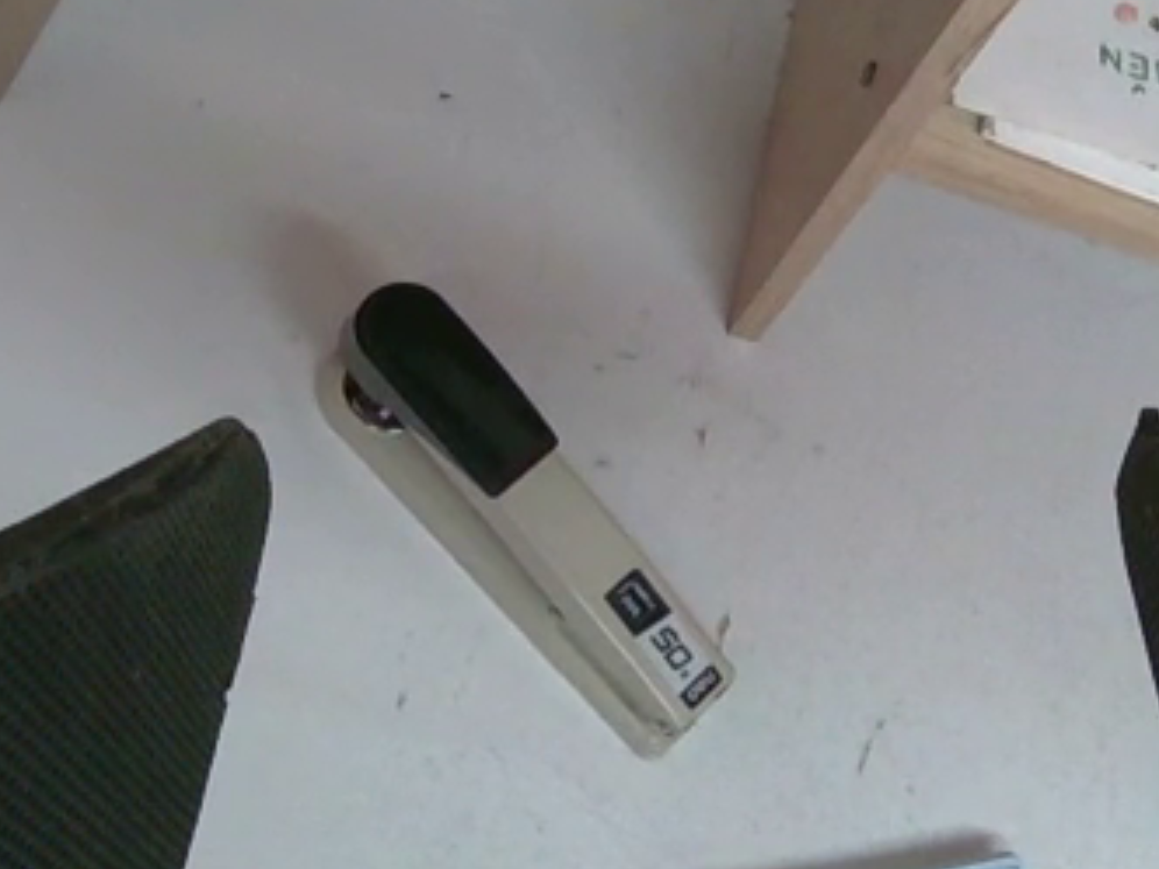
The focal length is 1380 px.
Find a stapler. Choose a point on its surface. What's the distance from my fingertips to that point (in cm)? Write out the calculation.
Where the fingertips would meet: pixel (690, 449), depth ≈ 14.9 cm
Stapler: pixel (413, 392), depth ≈ 36.5 cm
Ahead = object depth - fingertip depth = 36.5 - 14.9 = 21.6 cm
Right of the fingertips ≈ -7.6 cm
Down from the fingertips ≈ 1.1 cm
Distance = √(ahead² + right² + down²) = √(21.6² + (-7.6)² + 1.1²) = 22.9 cm
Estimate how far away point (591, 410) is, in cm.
43.8
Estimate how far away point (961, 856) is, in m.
0.41
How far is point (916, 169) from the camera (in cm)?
37.3
